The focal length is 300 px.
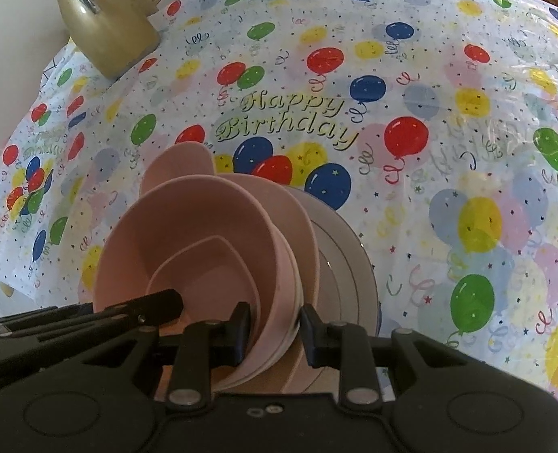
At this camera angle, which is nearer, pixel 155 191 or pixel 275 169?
pixel 155 191

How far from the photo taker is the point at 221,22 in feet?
1.441

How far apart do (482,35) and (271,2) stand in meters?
0.350

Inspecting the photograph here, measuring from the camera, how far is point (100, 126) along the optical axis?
1.354 feet

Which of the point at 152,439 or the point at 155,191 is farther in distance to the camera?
the point at 155,191

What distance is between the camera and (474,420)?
0.040m

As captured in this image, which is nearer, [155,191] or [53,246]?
[155,191]

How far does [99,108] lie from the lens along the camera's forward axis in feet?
1.441

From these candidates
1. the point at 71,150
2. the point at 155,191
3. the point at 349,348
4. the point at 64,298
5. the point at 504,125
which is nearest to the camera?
the point at 349,348

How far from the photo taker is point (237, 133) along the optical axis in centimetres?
31.8

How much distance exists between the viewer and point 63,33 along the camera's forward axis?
25.00 inches

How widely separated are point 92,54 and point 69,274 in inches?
16.10

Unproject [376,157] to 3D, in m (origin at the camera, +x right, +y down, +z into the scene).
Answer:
(0.089, -0.064, 0.261)

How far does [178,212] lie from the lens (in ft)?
0.505

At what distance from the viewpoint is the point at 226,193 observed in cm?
14.0

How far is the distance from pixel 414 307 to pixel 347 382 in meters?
0.171

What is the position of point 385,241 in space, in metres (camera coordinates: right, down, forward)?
(0.085, 0.011, 0.231)

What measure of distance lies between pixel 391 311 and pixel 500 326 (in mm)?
94

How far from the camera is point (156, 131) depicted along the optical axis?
1.205 feet

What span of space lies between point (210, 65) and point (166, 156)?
0.732ft

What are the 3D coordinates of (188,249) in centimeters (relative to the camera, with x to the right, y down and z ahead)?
(-5.1, 1.3, 16.4)

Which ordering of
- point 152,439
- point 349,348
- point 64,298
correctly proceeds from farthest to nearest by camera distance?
point 64,298, point 349,348, point 152,439

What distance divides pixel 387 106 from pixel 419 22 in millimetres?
191
